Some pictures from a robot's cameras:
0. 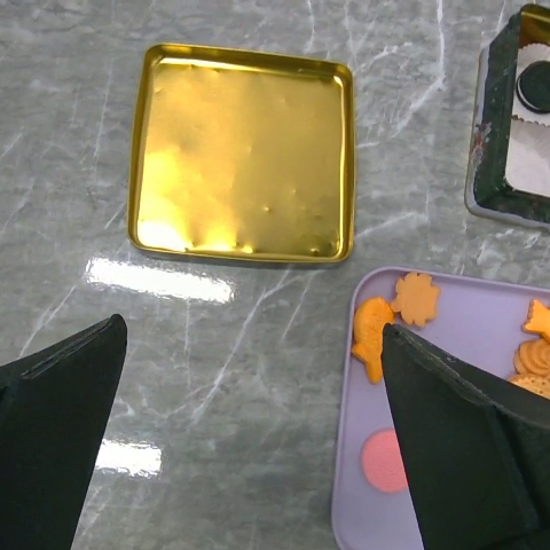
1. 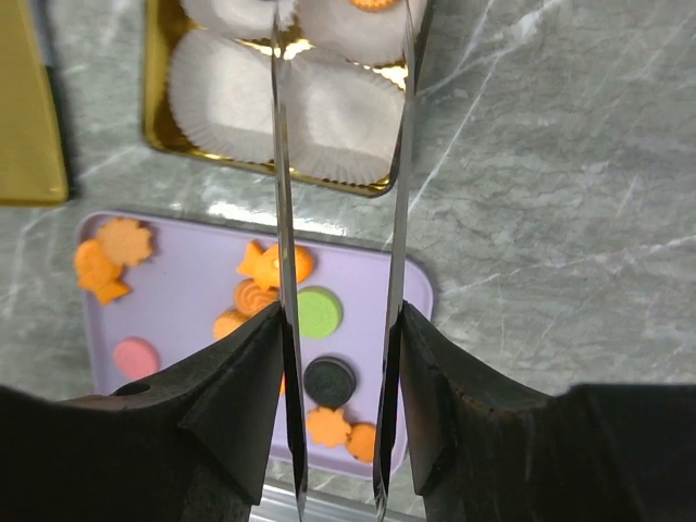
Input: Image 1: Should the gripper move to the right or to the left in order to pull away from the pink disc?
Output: right
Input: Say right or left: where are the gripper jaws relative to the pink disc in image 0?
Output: left
